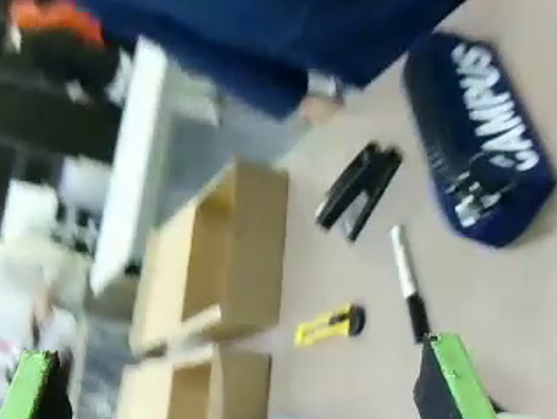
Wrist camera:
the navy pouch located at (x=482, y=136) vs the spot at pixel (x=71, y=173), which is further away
The spot at pixel (x=71, y=173)
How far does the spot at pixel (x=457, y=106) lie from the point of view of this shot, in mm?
528 mm
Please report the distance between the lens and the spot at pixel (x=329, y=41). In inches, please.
30.3 in
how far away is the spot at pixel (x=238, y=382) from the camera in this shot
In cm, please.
84.0 cm
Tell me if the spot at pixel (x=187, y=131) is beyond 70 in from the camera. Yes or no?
Yes
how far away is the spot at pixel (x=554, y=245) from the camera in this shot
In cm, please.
47.2 cm
